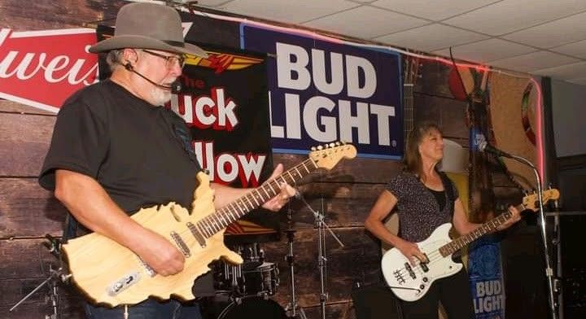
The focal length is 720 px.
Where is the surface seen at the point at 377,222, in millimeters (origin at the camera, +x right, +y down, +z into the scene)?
(566, 424, 4867)

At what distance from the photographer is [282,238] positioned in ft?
16.4

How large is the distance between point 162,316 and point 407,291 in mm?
2489

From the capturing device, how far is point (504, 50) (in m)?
6.29

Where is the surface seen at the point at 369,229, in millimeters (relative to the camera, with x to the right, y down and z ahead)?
(519, 470, 4887)

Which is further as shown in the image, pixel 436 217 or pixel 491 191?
pixel 491 191

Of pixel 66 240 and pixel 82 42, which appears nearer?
pixel 66 240

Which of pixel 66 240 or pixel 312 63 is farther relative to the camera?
pixel 312 63

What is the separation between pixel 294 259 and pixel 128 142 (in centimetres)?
274

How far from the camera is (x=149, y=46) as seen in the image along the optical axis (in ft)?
8.56

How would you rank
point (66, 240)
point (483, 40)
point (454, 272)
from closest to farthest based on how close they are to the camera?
point (66, 240), point (454, 272), point (483, 40)

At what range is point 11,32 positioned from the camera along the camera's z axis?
3809 millimetres

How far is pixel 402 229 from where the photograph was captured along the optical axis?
480 centimetres

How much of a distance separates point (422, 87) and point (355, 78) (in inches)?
33.6

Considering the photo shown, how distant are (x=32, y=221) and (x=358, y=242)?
2593 millimetres

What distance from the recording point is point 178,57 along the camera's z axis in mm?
2740

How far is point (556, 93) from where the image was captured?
7625 millimetres

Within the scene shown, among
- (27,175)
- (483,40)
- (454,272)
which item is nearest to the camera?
(27,175)

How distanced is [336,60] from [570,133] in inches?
136

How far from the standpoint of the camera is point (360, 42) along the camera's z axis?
575cm

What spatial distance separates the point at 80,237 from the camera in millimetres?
2420

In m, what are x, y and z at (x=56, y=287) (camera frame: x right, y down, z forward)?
(-1.22, 0.66, 3.73)

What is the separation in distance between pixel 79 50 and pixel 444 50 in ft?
10.9
